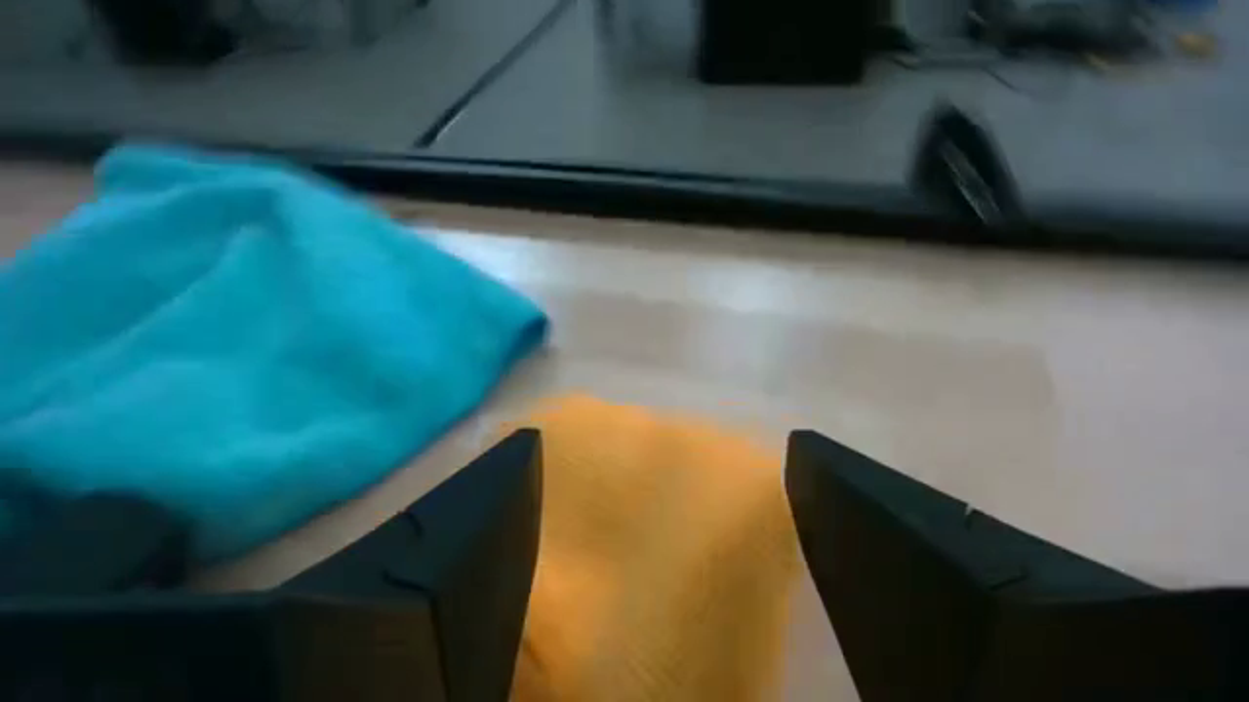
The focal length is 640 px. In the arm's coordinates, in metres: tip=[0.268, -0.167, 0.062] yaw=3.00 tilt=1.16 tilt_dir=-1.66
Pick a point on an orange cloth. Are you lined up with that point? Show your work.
Orange cloth: at (656, 621)
Where the gripper would land if lowered vertically: (695, 598)
Error right in the picture: about -0.009 m
Error up in the picture: about -0.005 m
Picture right, in the arm's axes = (cos(yaw), sin(yaw)) = (cos(3.00), sin(3.00)) = (-0.990, 0.141)
Picture up, in the arm's axes = (-sin(yaw), cos(yaw)) = (-0.141, -0.990)
Move = error right * picture right + error up * picture up = -0.009 * (-0.990, 0.141) + (-0.005) * (-0.141, -0.990) = (0.010, 0.004) m
Target = tip + move = (0.268, -0.167) + (0.010, 0.004) = (0.278, -0.163) m
Length of the move = sqrt(0.010^2 + 0.004^2) = 0.011 m
Lined up (within 0.02 m)? 0.011 < 0.02, so yes
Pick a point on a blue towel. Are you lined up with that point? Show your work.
Blue towel: at (254, 342)
Where the gripper would land if lowered vertically: (695, 598)
Error right in the picture: about -0.158 m
Error up in the picture: about 0.106 m
Picture right, in the arm's axes = (cos(yaw), sin(yaw)) = (cos(3.00), sin(3.00)) = (-0.990, 0.141)
Picture up, in the arm's axes = (-sin(yaw), cos(yaw)) = (-0.141, -0.990)
Move = error right * picture right + error up * picture up = -0.158 * (-0.990, 0.141) + 0.106 * (-0.141, -0.990) = (0.141, -0.127) m
Target = tip + move = (0.268, -0.167) + (0.141, -0.127) = (0.409, -0.294) m
Length of the move = sqrt(0.141^2 + (-0.127)^2) = 0.190 m
Lined up (within 0.02 m)? 0.190 >= 0.02, so no
